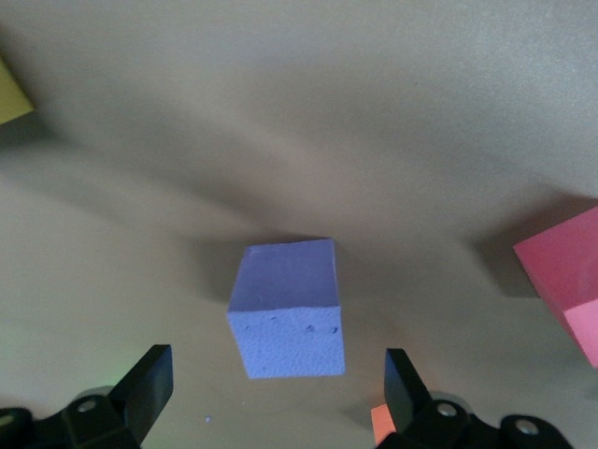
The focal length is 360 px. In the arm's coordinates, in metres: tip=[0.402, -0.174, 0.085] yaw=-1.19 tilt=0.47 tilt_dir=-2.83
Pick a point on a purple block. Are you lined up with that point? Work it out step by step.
Purple block: pixel (283, 313)
Spot straight below the gripper: (285, 301)
Error right in the image ≈ 0.000 m
Error up in the image ≈ -0.002 m
Image right, in the arm's axes = (cos(yaw), sin(yaw)) = (cos(-1.19), sin(-1.19)) = (0.372, -0.928)
Image up, in the arm's axes = (-sin(yaw), cos(yaw)) = (0.928, 0.372)
Move = error right × image right + error up × image up = 0.000 × (0.372, -0.928) + (-0.002) × (0.928, 0.372) = (-0.002, -0.001) m
Target = tip + move = (0.402, -0.174) + (-0.002, -0.001) = (0.400, -0.175) m
Length of the move = √((-0.002)² + (-0.001)²) = 0.002 m
Lined up (within 0.02 m)? 0.002 < 0.02, so yes
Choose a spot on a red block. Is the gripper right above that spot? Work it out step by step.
Red block: pixel (559, 257)
Spot straight below the gripper: (285, 301)
Error right in the image ≈ 0.162 m
Error up in the image ≈ 0.007 m
Image right, in the arm's axes = (cos(yaw), sin(yaw)) = (cos(-1.19), sin(-1.19)) = (0.372, -0.928)
Image up, in the arm's axes = (-sin(yaw), cos(yaw)) = (0.928, 0.372)
Move = error right × image right + error up × image up = 0.162 × (0.372, -0.928) + 0.007 × (0.928, 0.372) = (0.067, -0.148) m
Target = tip + move = (0.402, -0.174) + (0.067, -0.148) = (0.469, -0.322) m
Length of the move = √(0.067² + (-0.148)²) = 0.162 m
Lined up (within 0.02 m)? 0.162 ≥ 0.02, so no
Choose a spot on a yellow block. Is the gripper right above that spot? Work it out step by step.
Yellow block: pixel (15, 105)
Spot straight below the gripper: (285, 301)
Error right in the image ≈ -0.138 m
Error up in the image ≈ 0.098 m
Image right, in the arm's axes = (cos(yaw), sin(yaw)) = (cos(-1.19), sin(-1.19)) = (0.372, -0.928)
Image up, in the arm's axes = (-sin(yaw), cos(yaw)) = (0.928, 0.372)
Move = error right × image right + error up × image up = -0.138 × (0.372, -0.928) + 0.098 × (0.928, 0.372) = (0.040, 0.165) m
Target = tip + move = (0.402, -0.174) + (0.040, 0.165) = (0.442, -0.009) m
Length of the move = √(0.040² + 0.165²) = 0.170 m
Lined up (within 0.02 m)? 0.170 ≥ 0.02, so no
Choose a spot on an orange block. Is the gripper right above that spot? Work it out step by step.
Orange block: pixel (383, 423)
Spot straight below the gripper: (285, 301)
Error right in the image ≈ 0.080 m
Error up in the image ≈ -0.193 m
Image right, in the arm's axes = (cos(yaw), sin(yaw)) = (cos(-1.19), sin(-1.19)) = (0.372, -0.928)
Image up, in the arm's axes = (-sin(yaw), cos(yaw)) = (0.928, 0.372)
Move = error right × image right + error up × image up = 0.080 × (0.372, -0.928) + (-0.193) × (0.928, 0.372) = (-0.149, -0.146) m
Target = tip + move = (0.402, -0.174) + (-0.149, -0.146) = (0.253, -0.320) m
Length of the move = √((-0.149)² + (-0.146)²) = 0.209 m
Lined up (within 0.02 m)? 0.209 ≥ 0.02, so no
